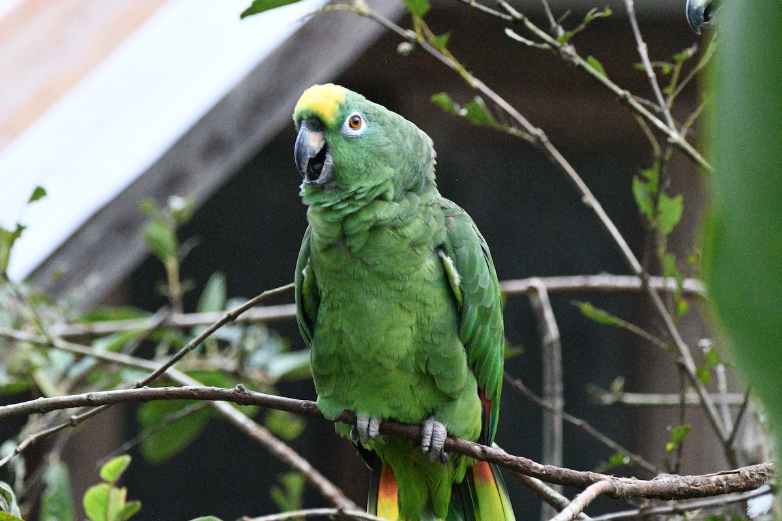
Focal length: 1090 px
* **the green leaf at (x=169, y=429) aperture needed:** 4 cm
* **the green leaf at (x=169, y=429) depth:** 81 cm
